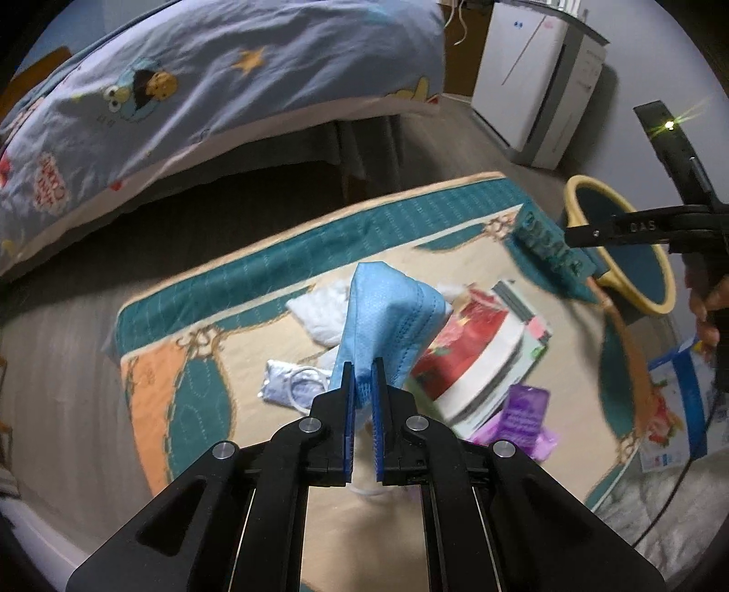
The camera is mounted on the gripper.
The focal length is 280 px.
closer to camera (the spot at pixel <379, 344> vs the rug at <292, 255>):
spot at pixel <379, 344>
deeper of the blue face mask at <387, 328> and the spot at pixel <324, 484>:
blue face mask at <387, 328>
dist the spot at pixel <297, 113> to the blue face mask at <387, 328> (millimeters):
350
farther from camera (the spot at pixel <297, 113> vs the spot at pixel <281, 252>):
spot at pixel <297, 113>
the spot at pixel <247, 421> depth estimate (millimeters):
185
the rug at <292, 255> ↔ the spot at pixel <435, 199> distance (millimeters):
173
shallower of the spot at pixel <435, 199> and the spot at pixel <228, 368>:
spot at pixel <228, 368>
